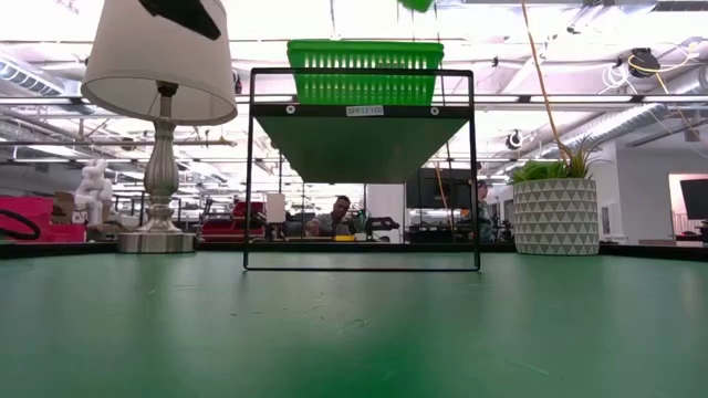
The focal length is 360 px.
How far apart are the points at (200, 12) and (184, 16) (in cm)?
1.6
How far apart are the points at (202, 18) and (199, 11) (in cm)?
0.6
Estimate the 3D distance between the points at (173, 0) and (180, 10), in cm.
1.0
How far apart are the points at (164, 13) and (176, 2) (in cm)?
3.3
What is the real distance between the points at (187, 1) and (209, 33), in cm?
3.3
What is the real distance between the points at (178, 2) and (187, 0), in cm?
0.9
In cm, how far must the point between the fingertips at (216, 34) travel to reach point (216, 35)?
0.3
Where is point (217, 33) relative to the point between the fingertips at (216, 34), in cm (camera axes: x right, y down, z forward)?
0.3, 0.1, -0.5
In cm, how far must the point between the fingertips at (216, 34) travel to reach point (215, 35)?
0.7
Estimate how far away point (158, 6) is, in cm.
34.5
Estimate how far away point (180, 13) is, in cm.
35.3
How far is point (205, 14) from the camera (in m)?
0.363
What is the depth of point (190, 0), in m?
0.352
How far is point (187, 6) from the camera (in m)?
0.353
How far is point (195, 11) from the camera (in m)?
0.358
